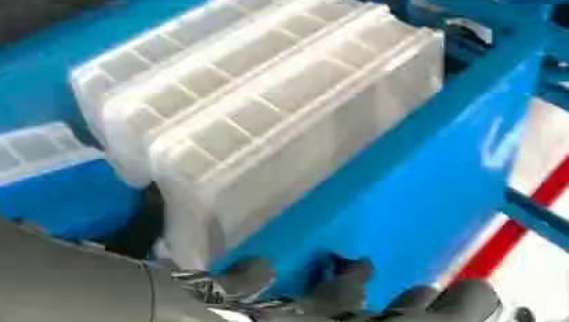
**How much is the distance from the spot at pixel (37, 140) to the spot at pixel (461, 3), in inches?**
1.6 in

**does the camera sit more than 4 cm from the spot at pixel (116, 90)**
yes

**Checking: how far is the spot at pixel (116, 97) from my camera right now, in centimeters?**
5.3 cm

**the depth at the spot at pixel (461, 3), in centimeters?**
5.5 cm

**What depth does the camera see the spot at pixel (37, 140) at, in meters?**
0.057 m

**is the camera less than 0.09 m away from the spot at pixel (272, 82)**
yes

